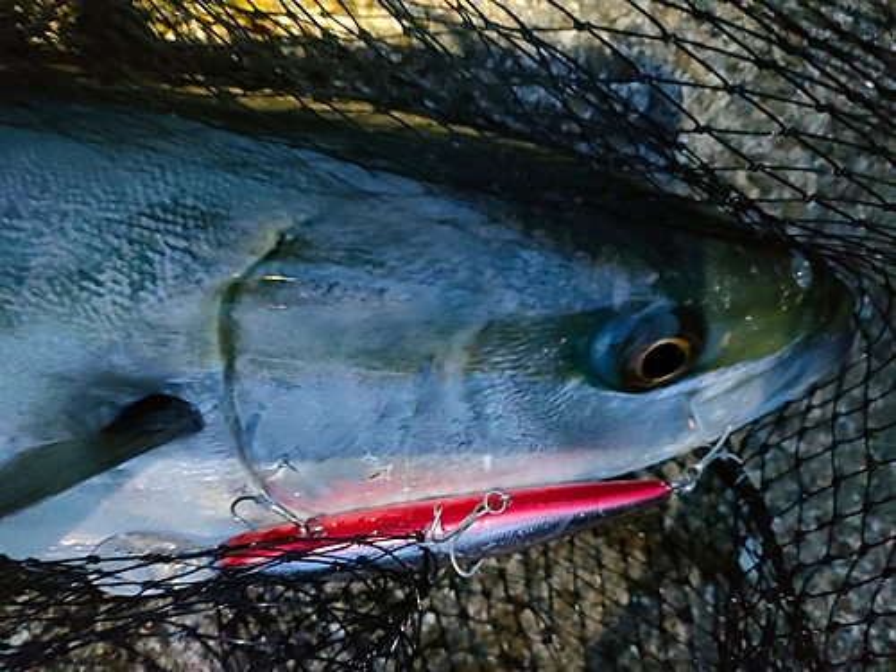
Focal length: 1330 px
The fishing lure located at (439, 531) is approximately 20mm in width.
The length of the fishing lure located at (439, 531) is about 140mm.
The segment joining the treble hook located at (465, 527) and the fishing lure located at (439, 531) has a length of 10mm.
